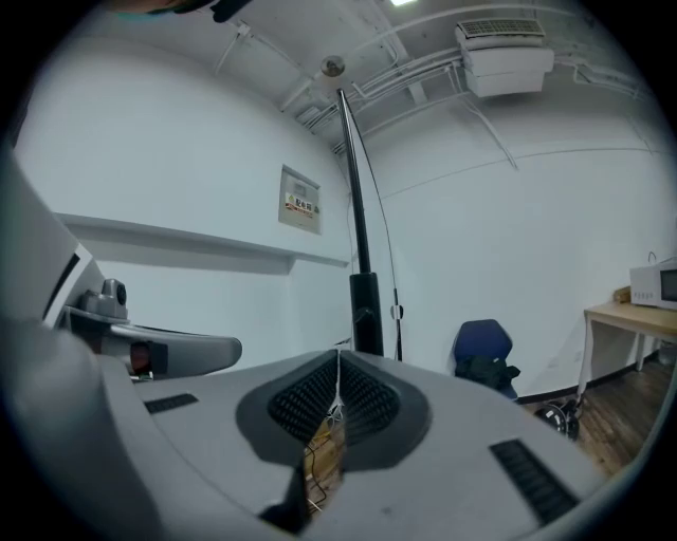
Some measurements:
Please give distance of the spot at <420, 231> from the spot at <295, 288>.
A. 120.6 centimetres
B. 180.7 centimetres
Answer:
A. 120.6 centimetres
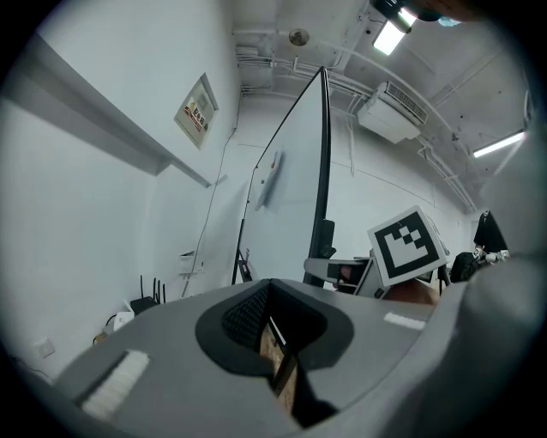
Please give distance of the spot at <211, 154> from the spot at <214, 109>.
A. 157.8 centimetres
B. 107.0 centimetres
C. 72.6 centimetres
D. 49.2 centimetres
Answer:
D. 49.2 centimetres
